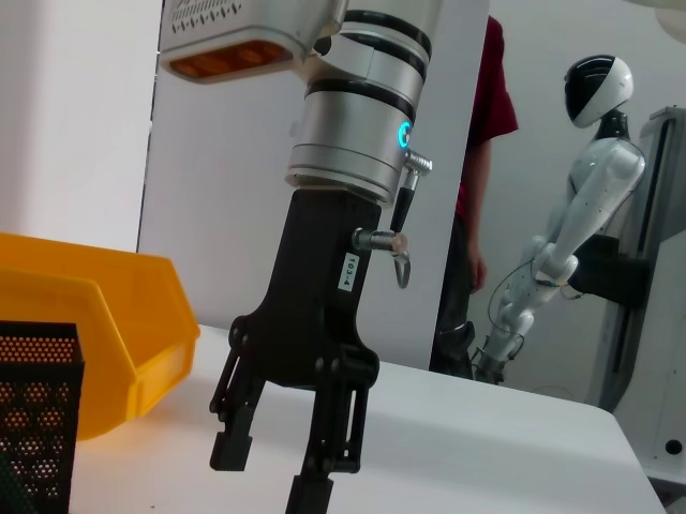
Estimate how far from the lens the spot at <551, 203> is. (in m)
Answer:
2.172 m or so.
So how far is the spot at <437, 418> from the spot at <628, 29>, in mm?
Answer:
Close to 1908 mm.
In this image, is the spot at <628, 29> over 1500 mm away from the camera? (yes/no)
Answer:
yes
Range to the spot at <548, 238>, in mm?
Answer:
Looks like 1945 mm.
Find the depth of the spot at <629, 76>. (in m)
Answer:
Close to 1.869 m.
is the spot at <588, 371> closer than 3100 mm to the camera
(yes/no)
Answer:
yes
